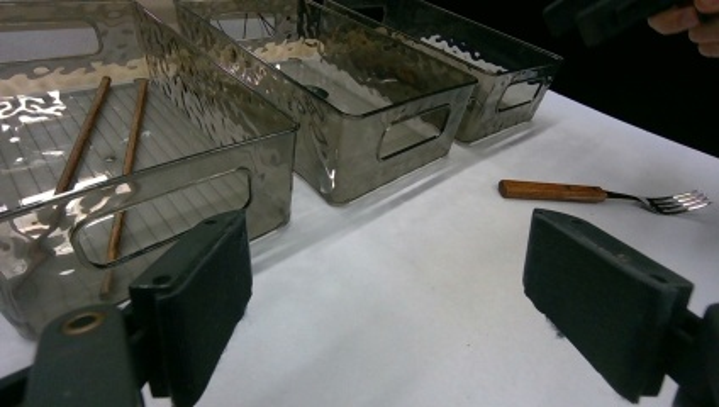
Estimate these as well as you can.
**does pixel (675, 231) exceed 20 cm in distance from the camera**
Yes

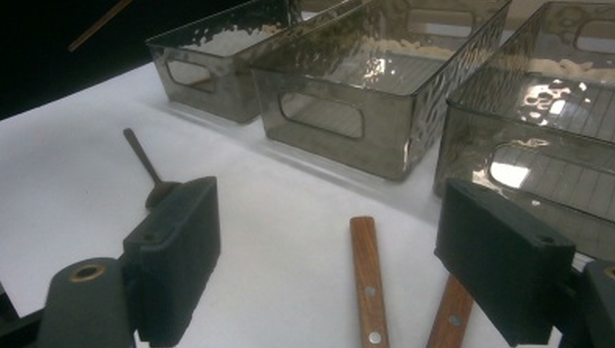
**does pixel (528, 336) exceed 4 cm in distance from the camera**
Yes

